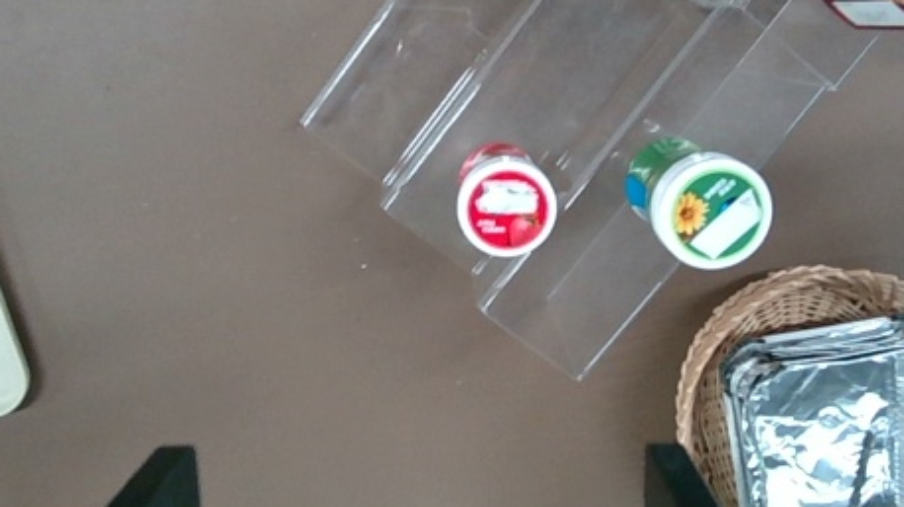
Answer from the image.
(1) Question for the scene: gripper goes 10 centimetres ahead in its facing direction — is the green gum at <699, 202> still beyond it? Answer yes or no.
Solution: yes
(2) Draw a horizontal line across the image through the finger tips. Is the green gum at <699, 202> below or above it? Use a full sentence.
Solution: In the image, the green gum at <699, 202> is above the finger tips.
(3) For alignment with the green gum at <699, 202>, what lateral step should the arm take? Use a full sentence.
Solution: The arm's lateral step to align the jaws with the green gum at <699, 202> is 5 inches right.
